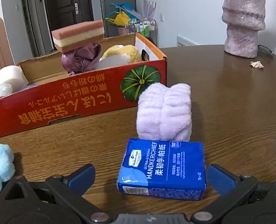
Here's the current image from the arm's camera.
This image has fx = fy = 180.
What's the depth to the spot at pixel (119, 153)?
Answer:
19.8 centimeters.
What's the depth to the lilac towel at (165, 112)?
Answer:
17.3 centimeters.
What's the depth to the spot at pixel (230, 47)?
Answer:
45.2 centimeters.
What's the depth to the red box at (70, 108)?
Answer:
24.7 centimeters.
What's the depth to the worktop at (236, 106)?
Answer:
24.9 centimeters.
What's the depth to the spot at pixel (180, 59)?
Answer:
43.1 centimeters.
